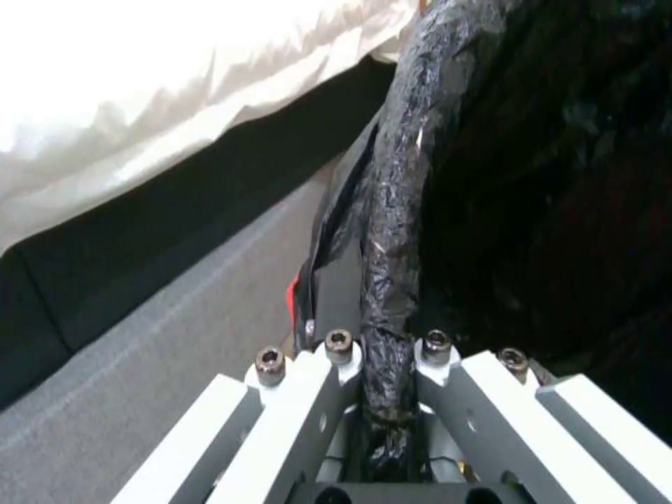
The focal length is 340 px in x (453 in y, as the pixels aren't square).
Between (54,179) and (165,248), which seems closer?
(54,179)

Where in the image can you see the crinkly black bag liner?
(395, 230)

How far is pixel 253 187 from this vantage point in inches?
19.15

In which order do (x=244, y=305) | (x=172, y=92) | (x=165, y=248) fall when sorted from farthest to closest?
(x=244, y=305)
(x=165, y=248)
(x=172, y=92)

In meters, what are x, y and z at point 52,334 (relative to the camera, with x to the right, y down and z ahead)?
(-0.270, 0.056, 0.321)

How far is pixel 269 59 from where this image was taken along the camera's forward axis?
39.8 cm

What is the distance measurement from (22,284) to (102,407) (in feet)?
0.372

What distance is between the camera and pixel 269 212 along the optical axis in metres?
0.530

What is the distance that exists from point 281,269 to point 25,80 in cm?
36.5

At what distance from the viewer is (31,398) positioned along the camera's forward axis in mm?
309

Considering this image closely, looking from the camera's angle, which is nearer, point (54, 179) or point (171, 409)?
point (54, 179)

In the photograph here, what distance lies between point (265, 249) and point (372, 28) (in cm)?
31.4

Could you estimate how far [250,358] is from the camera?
1.671 ft

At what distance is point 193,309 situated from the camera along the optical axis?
41.8cm

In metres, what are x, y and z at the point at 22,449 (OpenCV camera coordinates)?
(-0.276, 0.128, 0.298)

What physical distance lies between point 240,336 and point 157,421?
0.426 feet

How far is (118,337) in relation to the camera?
14.18 inches

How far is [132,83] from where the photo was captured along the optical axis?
0.280 m
